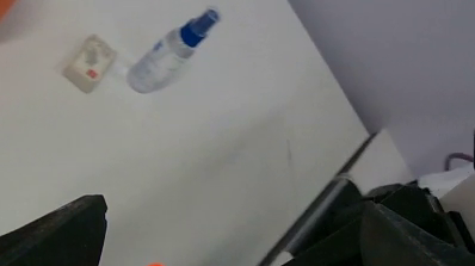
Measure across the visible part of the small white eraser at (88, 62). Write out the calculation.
Physical size ~ 3.1 cm
Edges: (76, 53), (104, 74)
Size in the image = sqrt((104 - 76)**2 + (74 - 53)**2) = 35 px
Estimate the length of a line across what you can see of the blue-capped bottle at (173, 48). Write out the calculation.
Physical size ~ 3.1 cm
Edges: (164, 38), (187, 62)
Size in the image = sqrt((187 - 164)**2 + (62 - 38)**2) = 33 px
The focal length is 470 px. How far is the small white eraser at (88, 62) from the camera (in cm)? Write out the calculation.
Distance = focal length * physical size / size in the image = 470 * 3.1 / 35 = 41.6 cm
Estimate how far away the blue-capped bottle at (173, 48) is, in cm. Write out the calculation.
Distance = focal length * physical size / size in the image = 470 * 3.1 / 33 = 44.2 cm
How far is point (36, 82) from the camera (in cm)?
42.0
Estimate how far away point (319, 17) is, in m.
0.82
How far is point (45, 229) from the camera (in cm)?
11.0
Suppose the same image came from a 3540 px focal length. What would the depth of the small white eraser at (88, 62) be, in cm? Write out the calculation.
Distance = focal length * physical size / size in the image = 3540 * 3.1 / 35 = 313.5 cm
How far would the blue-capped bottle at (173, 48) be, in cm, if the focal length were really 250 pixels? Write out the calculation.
Distance = focal length * physical size / size in the image = 250 * 3.1 / 33 = 23.5 cm
